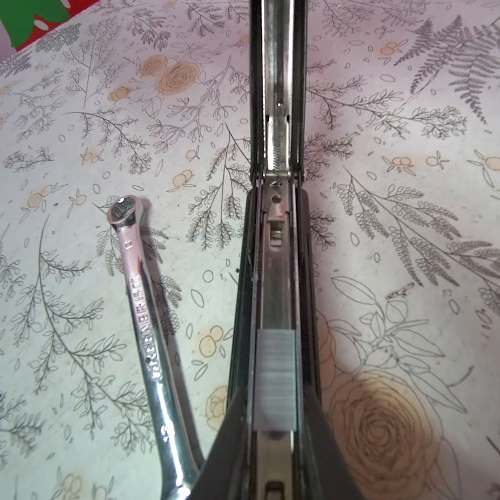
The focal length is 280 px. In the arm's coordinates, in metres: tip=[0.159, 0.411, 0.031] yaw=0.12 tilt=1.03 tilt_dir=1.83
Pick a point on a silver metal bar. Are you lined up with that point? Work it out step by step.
Silver metal bar: at (178, 467)
Spot straight below the gripper: (272, 402)
Gap right in the picture ≈ -0.039 m
Gap up in the picture ≈ -0.018 m
Picture right, in the arm's axes = (cos(yaw), sin(yaw)) = (cos(0.12), sin(0.12)) = (0.993, 0.120)
Picture up, in the arm's axes = (-sin(yaw), cos(yaw)) = (-0.120, 0.993)
Move = gap right * picture right + gap up * picture up = -0.039 * (0.993, 0.120) + (-0.018) * (-0.120, 0.993) = (-0.037, -0.023) m
Goal = tip + move = (0.159, 0.411) + (-0.037, -0.023) = (0.122, 0.388) m
Length of the move = sqrt((-0.037)^2 + (-0.023)^2) = 0.044 m
Lined up (within 0.02 m)? 0.044 >= 0.02, so no
